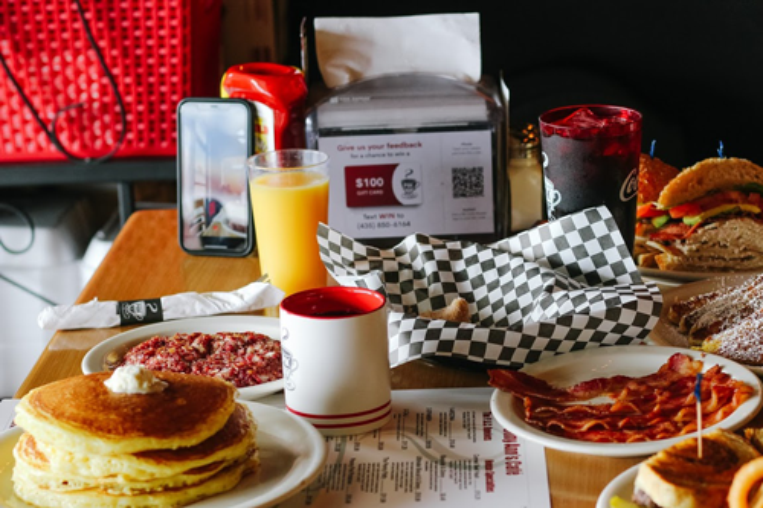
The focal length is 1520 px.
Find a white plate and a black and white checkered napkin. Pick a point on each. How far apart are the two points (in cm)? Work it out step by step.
White plate: pixel (188, 327), depth ≈ 131.8 cm
Black and white checkered napkin: pixel (504, 292), depth ≈ 130.7 cm
Offset across the image ≈ 27.4 cm
Depth offset = 131.8 - 130.7 = 1.1 cm
Total distance = √(offset across the image² + depth offset²) = √(27.4² + 1.1²) = 27.4 cm
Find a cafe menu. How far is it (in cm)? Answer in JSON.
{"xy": [432, 458], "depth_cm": 110.0}
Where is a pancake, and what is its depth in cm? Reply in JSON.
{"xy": [125, 414], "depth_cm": 101.6}
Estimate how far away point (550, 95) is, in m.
1.988
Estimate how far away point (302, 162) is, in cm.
147.2
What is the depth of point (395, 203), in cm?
156.5
